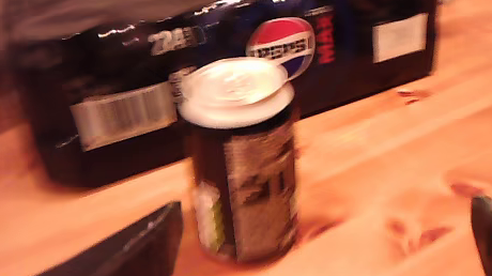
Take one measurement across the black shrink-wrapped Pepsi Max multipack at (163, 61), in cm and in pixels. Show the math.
Physical size ≈ 37.6 cm
Edges: (15, 80), (435, 27)
Size in the image = sqrt((435 - 15)^2 + (80 - 27)^2) = 423 px
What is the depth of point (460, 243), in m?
0.315
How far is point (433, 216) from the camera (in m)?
0.337
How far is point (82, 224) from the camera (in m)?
0.338
